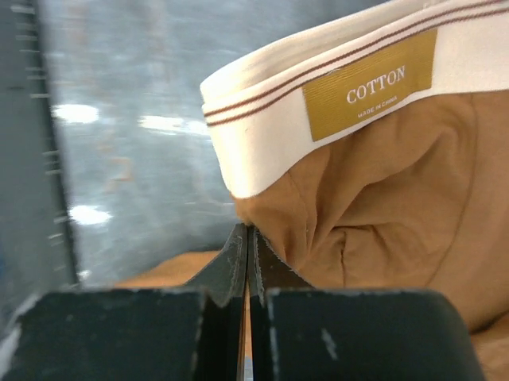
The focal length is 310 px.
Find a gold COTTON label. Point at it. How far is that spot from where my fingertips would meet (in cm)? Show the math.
Where the fingertips would meet: at (249, 234), depth ≈ 14.9 cm
Gold COTTON label: at (348, 95), depth ≈ 12.0 cm
Forward = object depth − fingertip depth = 12.0 − 14.9 = -2.9 cm
Right of the fingertips ≈ 3.9 cm
Down from the fingertips ≈ -5.8 cm
Straight-line distance = √(forward² + right² + down²) = √((-2.9)² + 3.9² + (-5.8)²) = 7.6 cm
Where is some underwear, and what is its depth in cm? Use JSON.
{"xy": [359, 130], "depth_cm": 13.7}
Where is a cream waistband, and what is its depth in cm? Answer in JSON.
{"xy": [312, 87], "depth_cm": 11.5}
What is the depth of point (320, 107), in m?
0.120
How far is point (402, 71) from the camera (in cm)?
12.1
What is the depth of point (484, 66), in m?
0.122
